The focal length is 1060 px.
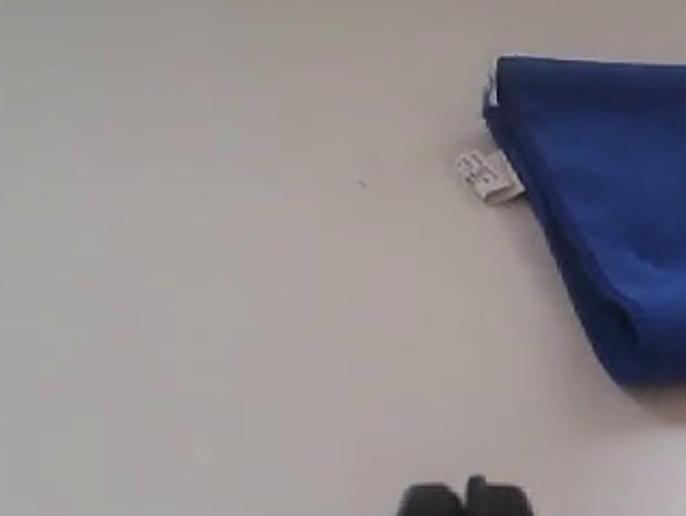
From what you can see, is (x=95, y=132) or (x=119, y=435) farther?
(x=95, y=132)

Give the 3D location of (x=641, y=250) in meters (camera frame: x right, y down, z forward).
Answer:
(0.103, -0.003, 0.356)

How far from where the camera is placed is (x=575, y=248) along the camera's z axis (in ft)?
1.154

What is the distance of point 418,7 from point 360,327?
0.721ft

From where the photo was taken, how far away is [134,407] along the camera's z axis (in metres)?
0.291

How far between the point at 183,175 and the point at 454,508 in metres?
0.280

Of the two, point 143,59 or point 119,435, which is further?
point 143,59

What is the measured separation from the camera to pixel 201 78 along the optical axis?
42.1 centimetres

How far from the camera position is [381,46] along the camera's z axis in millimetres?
461

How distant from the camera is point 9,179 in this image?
1.176 feet

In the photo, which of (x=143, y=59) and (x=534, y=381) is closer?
(x=534, y=381)

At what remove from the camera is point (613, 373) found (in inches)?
12.70

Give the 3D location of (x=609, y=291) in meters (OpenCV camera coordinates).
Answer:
(0.084, 0.010, 0.327)

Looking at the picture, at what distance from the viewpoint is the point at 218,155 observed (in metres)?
0.385

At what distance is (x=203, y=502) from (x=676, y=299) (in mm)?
156

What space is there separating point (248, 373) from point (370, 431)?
0.040m

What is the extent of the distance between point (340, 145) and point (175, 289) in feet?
0.332

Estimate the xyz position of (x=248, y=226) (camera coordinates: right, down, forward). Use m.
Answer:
(-0.031, -0.010, 0.357)

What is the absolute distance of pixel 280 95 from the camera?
16.57 inches

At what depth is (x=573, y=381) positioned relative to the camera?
1.050 ft

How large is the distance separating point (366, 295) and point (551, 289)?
0.064 meters
